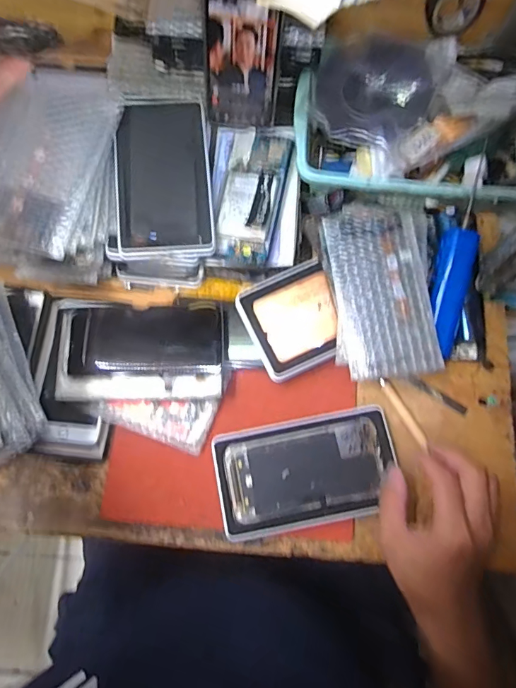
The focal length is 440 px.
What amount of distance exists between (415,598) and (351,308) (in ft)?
0.861

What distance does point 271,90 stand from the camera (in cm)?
47.0

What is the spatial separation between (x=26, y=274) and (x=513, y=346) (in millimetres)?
622

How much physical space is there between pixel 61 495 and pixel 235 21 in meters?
0.498

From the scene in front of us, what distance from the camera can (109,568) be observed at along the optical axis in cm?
58.1

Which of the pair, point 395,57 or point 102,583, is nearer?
point 395,57

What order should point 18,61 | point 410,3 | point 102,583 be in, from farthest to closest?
point 102,583 > point 410,3 > point 18,61

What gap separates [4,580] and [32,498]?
0.751m

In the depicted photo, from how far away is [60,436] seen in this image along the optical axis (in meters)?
0.456

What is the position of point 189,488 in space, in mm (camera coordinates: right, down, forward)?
(-70, 148, 447)

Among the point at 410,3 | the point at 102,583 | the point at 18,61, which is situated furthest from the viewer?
the point at 102,583

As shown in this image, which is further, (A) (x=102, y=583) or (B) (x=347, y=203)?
(A) (x=102, y=583)

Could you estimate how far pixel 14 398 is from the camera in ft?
1.392

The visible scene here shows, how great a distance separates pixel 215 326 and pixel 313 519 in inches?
8.64

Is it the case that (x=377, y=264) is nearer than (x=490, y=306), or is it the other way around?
(x=377, y=264)

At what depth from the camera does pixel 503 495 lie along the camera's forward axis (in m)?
0.448

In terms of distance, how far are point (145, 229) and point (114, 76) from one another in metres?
0.195

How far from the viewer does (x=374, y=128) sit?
468 millimetres

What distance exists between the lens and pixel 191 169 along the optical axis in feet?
1.588

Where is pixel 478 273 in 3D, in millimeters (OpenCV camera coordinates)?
(251, -81, 498)

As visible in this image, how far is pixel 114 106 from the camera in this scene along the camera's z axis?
0.460 m

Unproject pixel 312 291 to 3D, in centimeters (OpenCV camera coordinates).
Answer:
(5.9, -5.7, 47.2)

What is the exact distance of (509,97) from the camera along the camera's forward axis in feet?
1.532
